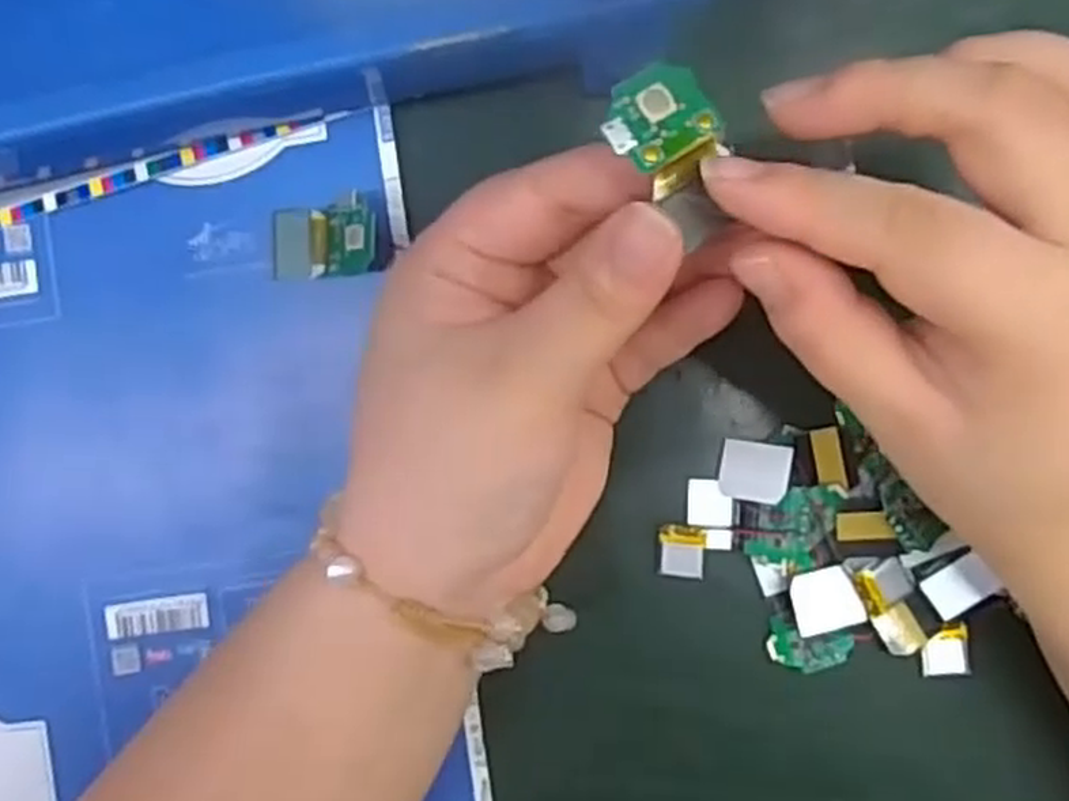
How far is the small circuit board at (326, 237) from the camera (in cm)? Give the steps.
Edge pixels: (271, 236), (380, 236)
True span ≈ 3.4 cm
Span in the image = 380 − 271 = 109 px
Focal length ≈ 1000 px
Depth = focal length × true span ÷ span in the image = 1000 × 3.4 ÷ 109 = 31.2 cm
